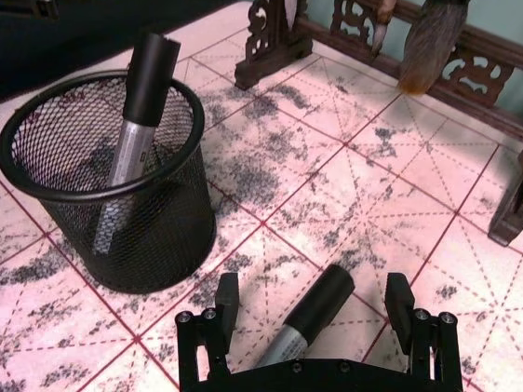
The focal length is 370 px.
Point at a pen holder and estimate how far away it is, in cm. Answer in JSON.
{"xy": [66, 209], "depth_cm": 15.8}
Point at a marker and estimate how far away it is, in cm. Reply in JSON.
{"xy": [311, 309], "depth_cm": 20.2}
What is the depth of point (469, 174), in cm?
29.7
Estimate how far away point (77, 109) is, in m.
0.21
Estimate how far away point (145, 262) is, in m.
0.20
